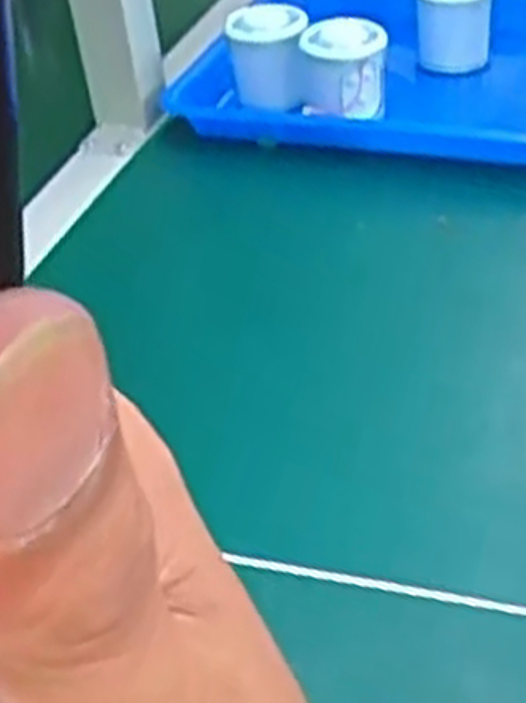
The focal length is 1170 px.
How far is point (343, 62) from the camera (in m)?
0.754
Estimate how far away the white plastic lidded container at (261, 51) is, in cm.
80.5
